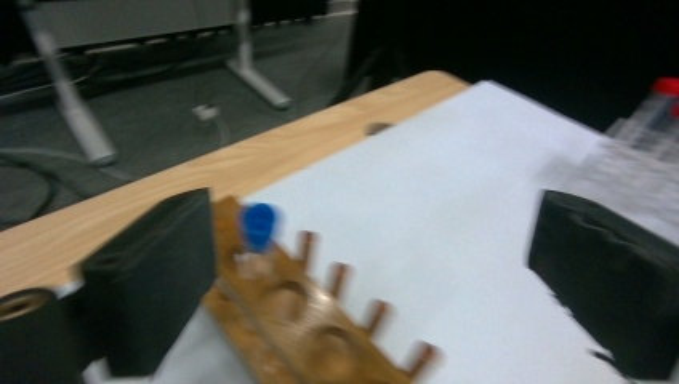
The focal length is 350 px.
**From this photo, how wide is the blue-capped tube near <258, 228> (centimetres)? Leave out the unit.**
1.3

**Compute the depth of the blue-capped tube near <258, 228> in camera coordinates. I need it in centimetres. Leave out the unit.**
14.4

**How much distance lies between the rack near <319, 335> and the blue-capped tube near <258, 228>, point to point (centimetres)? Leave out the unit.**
5.4

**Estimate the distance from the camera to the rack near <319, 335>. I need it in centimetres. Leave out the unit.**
15.0

